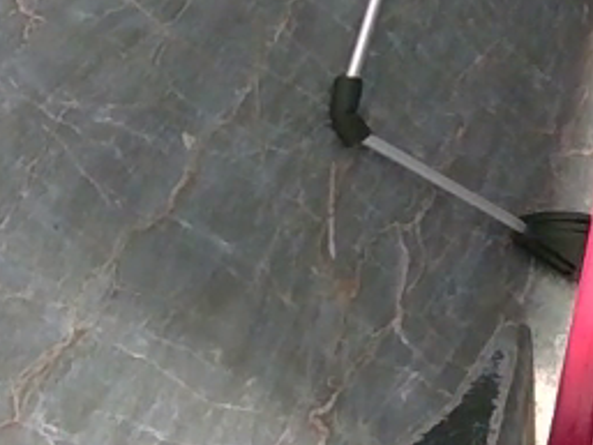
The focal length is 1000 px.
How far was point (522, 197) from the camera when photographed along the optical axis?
42.7 cm

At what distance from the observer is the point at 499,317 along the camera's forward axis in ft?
1.362

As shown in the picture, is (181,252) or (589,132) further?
(589,132)

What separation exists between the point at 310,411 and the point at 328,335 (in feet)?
0.089

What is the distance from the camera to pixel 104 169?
1.075 ft

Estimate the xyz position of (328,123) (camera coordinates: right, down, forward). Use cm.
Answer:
(1.3, -3.6, 37.3)

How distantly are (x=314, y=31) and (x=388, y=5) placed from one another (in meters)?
0.038

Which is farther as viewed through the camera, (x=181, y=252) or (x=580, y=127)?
(x=580, y=127)

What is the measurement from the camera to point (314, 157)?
36.9cm

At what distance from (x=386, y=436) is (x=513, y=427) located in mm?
277

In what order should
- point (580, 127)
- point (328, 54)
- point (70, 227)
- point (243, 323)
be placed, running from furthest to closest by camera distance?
point (580, 127), point (328, 54), point (243, 323), point (70, 227)

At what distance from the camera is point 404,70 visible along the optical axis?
395 mm

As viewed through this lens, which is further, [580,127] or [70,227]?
[580,127]

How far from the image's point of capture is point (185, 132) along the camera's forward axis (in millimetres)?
343

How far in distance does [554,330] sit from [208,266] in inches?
6.66

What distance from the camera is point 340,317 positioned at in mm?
370

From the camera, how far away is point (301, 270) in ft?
1.189

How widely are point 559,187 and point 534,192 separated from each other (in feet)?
0.056

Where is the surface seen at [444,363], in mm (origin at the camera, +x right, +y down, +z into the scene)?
(58, 56, 396)

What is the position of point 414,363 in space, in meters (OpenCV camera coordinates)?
(0.046, 0.054, 0.388)

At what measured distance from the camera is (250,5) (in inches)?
14.15

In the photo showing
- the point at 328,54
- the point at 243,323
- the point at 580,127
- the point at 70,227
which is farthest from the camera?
the point at 580,127
